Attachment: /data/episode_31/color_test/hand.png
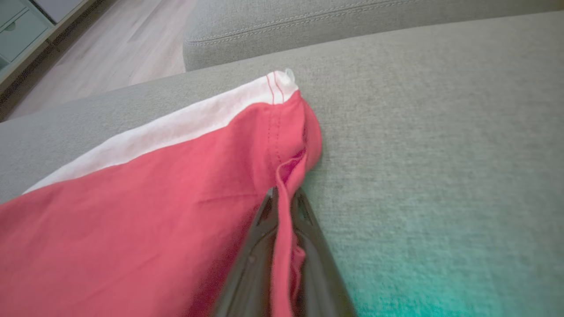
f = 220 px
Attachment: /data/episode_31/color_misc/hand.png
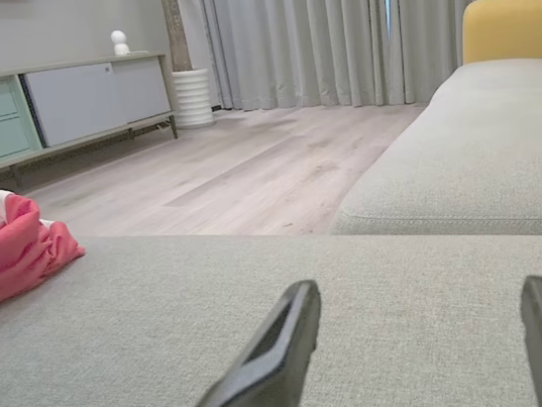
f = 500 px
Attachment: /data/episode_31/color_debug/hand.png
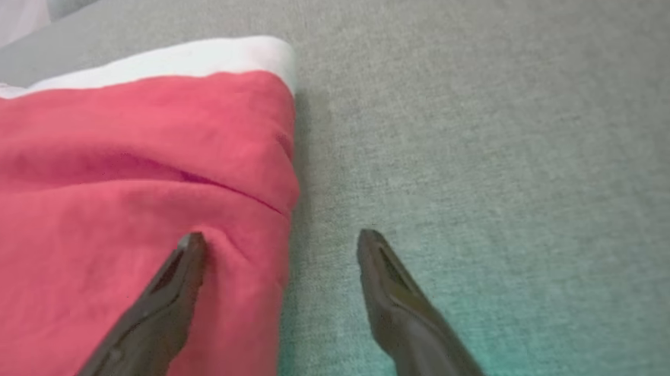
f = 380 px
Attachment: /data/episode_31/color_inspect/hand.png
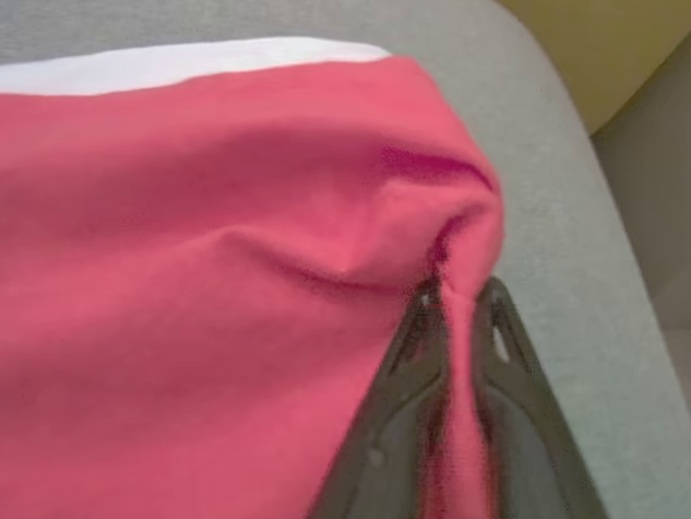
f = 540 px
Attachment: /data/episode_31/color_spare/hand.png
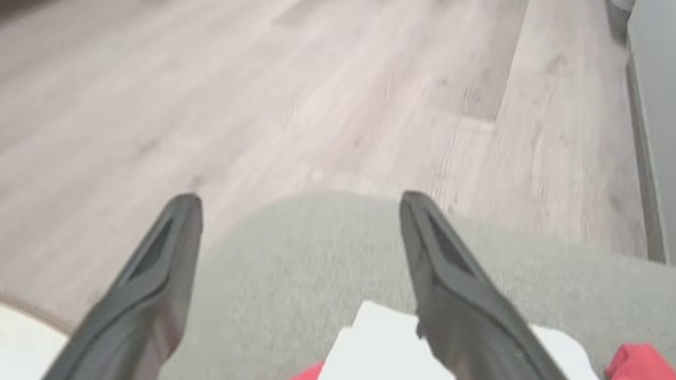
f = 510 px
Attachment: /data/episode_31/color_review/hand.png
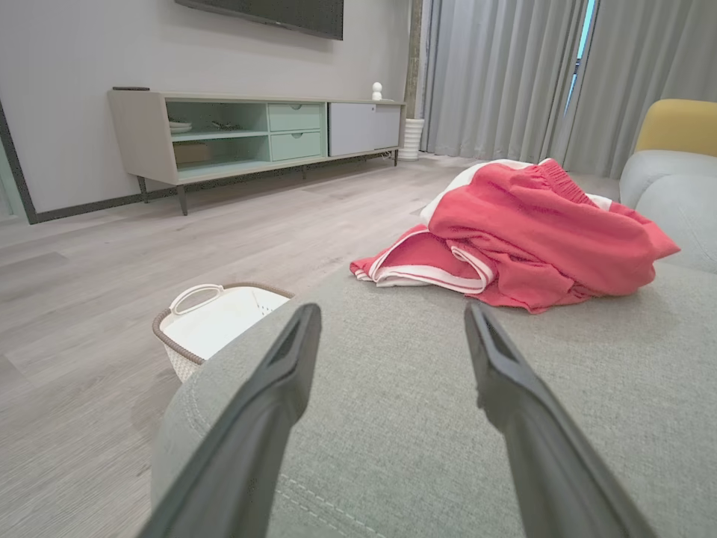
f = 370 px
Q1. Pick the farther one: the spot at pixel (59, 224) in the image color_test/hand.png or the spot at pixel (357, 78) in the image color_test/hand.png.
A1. spot at pixel (357, 78) in the image color_test/hand.png

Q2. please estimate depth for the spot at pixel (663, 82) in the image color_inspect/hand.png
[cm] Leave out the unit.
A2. 47.5

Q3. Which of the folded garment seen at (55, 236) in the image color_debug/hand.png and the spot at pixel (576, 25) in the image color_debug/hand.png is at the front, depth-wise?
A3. folded garment seen at (55, 236) in the image color_debug/hand.png

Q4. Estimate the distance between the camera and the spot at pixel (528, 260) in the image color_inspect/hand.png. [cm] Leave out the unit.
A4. 22.1

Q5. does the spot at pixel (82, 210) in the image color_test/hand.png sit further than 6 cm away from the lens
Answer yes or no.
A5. yes

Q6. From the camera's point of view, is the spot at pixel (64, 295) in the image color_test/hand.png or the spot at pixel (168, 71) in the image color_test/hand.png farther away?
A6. spot at pixel (168, 71) in the image color_test/hand.png

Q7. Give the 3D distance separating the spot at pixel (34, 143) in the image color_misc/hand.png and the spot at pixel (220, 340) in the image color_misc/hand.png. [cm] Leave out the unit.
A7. 243.7

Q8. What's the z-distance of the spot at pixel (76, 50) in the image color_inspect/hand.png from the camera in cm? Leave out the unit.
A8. 21.5

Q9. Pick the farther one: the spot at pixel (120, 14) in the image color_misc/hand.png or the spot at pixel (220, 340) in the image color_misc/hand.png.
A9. spot at pixel (120, 14) in the image color_misc/hand.png

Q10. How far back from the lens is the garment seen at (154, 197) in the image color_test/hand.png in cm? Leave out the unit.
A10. 10.2

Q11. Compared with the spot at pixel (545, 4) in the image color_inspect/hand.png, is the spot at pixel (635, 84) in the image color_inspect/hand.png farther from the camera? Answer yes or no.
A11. yes

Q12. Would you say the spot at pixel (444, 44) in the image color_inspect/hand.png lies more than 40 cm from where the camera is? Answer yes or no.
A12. no

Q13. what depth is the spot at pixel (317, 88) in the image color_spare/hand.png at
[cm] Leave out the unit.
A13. 128.2

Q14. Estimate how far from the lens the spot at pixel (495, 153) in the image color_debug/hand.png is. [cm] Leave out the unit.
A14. 13.4

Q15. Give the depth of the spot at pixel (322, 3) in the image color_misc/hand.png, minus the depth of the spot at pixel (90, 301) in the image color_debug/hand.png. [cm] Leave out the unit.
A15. 376.1

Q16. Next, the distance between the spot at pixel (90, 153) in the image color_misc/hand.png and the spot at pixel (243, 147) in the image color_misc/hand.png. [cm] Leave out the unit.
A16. 93.6

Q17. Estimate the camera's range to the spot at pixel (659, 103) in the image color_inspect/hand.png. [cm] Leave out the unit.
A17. 48.1

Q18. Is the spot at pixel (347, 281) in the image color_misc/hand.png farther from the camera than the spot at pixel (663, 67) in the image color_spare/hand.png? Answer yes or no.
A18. no

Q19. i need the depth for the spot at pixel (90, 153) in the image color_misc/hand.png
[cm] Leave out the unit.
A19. 327.8

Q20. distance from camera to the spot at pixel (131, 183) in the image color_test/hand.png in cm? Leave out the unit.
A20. 10.9

